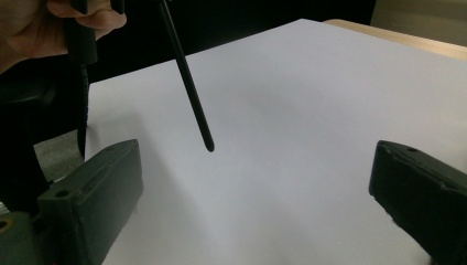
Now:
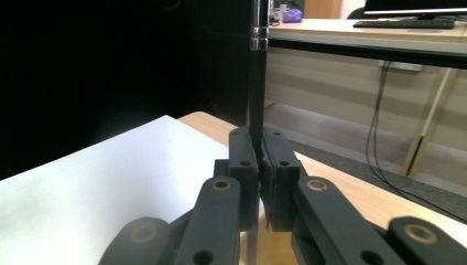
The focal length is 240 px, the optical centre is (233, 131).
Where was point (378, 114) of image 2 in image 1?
out of view
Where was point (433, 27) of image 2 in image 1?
out of view
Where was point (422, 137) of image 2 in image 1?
out of view
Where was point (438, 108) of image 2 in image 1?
out of view
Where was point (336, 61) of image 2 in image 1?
out of view
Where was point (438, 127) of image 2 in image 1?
out of view
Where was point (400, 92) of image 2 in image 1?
out of view
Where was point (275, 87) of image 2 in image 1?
[403, 17]
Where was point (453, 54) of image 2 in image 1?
out of view
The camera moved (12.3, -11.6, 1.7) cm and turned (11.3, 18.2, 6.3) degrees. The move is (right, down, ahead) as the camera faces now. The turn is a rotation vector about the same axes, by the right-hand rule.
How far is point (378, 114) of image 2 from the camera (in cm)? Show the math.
Same point in image 1: out of view, so can't triangulate
Depth by eye ~ 126.5 cm
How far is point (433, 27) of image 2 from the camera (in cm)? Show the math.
Same point in image 1: out of view, so can't triangulate
Depth by eye ~ 110.7 cm
